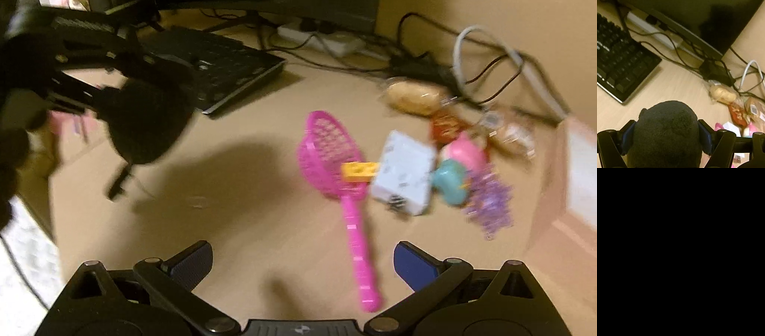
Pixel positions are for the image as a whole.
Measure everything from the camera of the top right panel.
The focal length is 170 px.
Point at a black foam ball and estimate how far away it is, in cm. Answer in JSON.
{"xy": [667, 134], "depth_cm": 10.9}
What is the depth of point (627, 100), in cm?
25.6
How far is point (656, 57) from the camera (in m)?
0.306
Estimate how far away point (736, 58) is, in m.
0.433
